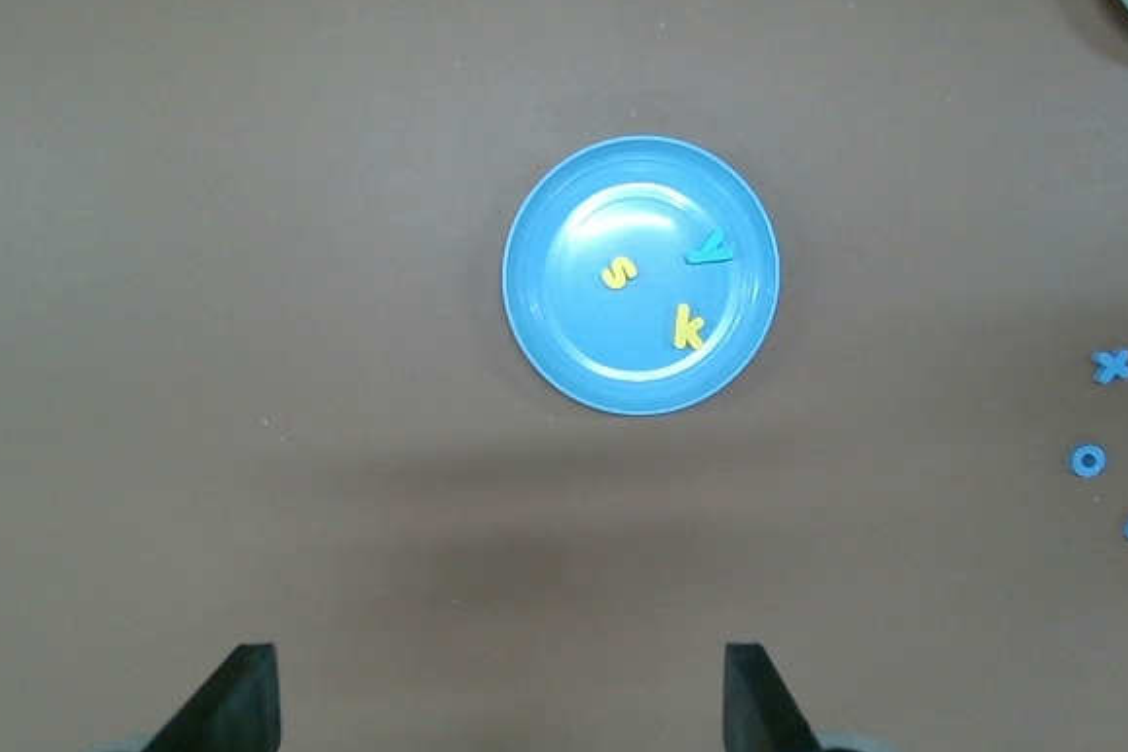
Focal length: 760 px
measured depth of the round blue plate located at column 643, row 254: 550mm
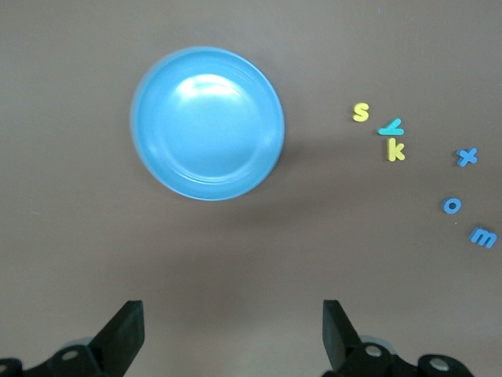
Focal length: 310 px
measured depth of the blue plate located at column 208, row 119: 410mm
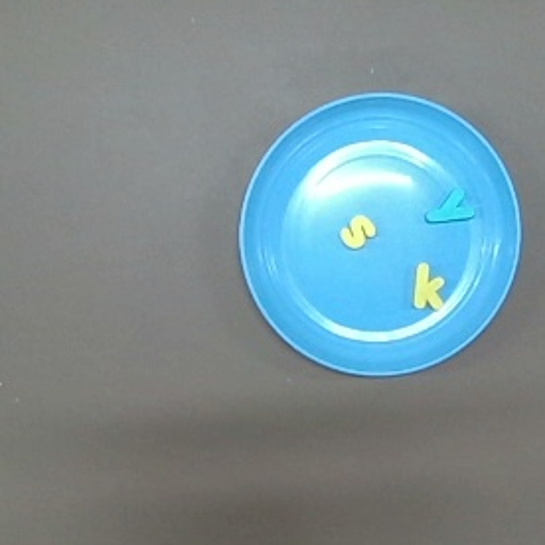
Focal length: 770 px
measured depth of the blue plate located at column 378, row 218: 551mm
